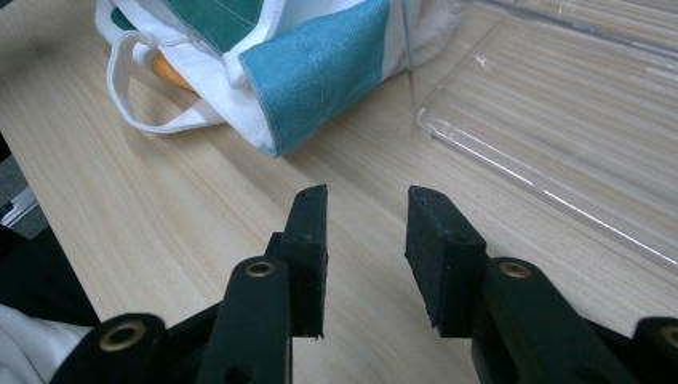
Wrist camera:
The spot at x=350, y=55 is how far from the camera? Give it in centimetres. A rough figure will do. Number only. 14
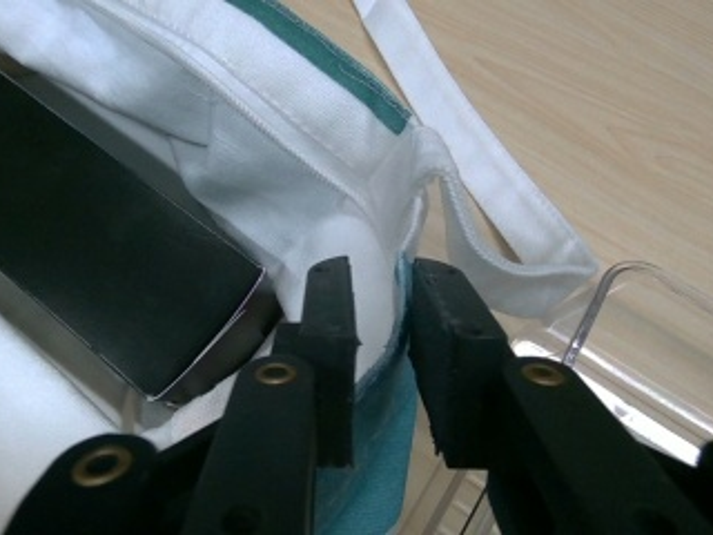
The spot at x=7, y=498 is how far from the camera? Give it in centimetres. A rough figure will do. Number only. 14
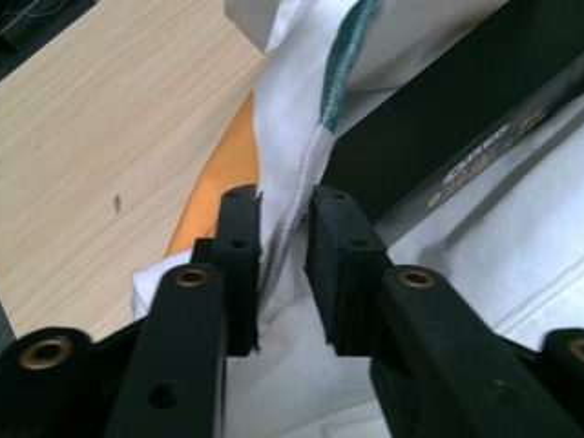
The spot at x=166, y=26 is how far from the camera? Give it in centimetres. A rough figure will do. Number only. 35
